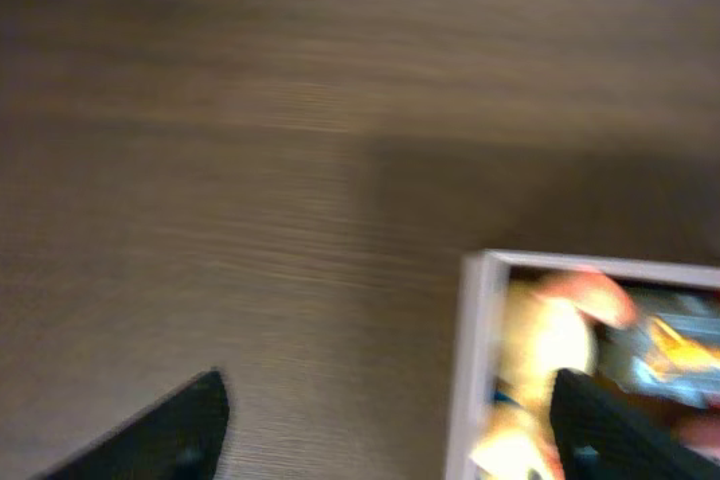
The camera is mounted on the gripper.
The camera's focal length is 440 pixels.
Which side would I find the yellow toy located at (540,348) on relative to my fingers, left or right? right
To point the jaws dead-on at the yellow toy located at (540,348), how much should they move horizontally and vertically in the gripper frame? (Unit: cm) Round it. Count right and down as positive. +7, +7
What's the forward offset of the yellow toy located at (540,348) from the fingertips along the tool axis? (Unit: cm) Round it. 10
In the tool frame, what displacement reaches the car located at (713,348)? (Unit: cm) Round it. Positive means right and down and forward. +15, +6, +9
